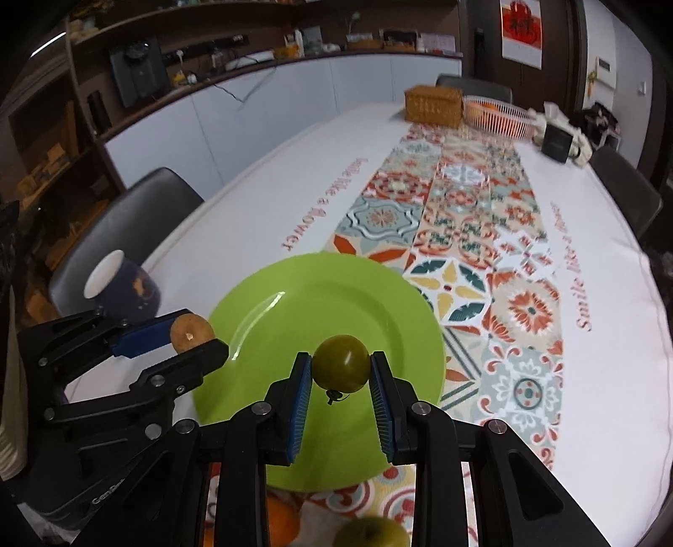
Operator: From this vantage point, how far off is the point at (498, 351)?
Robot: About 202 mm from the camera.
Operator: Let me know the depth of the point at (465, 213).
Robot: About 326 mm from the camera.
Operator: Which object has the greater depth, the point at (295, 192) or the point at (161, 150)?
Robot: The point at (161, 150) sits farther back.
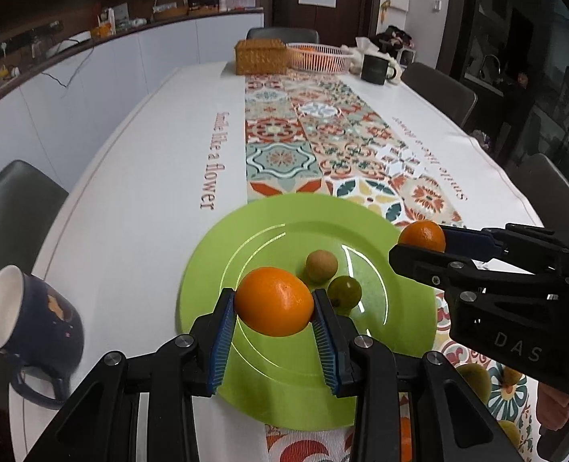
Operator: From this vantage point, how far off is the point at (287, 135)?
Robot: About 387 mm from the camera.
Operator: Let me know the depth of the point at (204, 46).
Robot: About 1306 mm from the camera.
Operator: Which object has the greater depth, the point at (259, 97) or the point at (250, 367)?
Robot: The point at (259, 97) sits farther back.
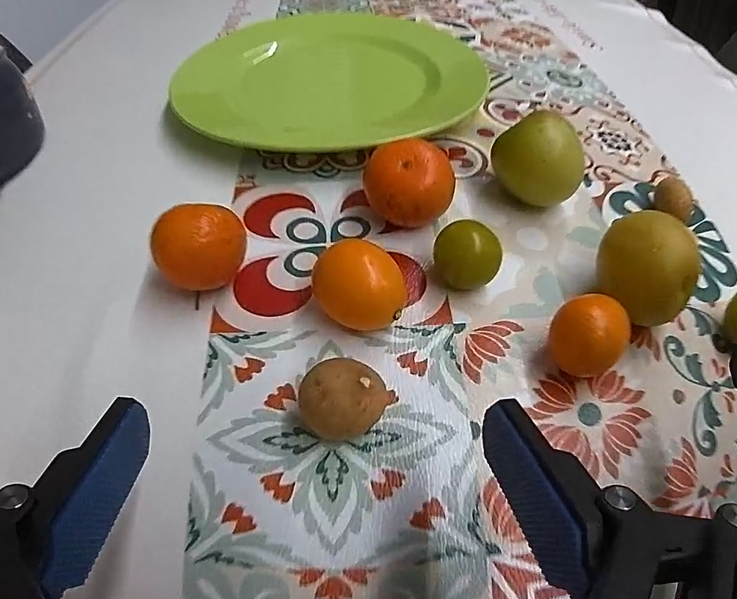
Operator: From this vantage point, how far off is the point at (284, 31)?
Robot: About 335 mm from the camera.
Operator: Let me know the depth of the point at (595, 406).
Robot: About 165 mm from the camera.
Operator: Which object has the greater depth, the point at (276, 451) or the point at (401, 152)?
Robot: The point at (401, 152) sits farther back.
